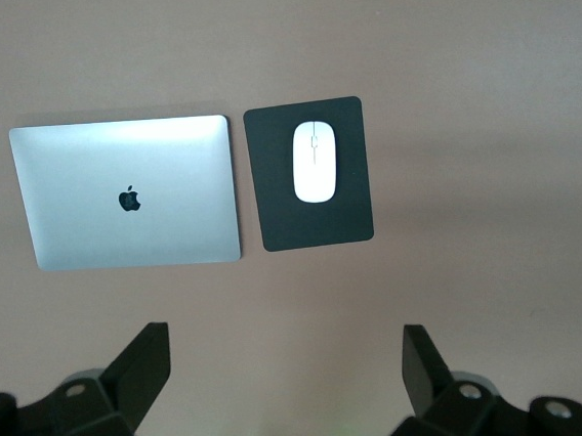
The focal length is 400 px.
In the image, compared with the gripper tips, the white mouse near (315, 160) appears higher.
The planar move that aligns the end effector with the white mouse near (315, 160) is 16 millimeters to the right and 76 millimeters up.
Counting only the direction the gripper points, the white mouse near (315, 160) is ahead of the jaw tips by 382 millimeters.
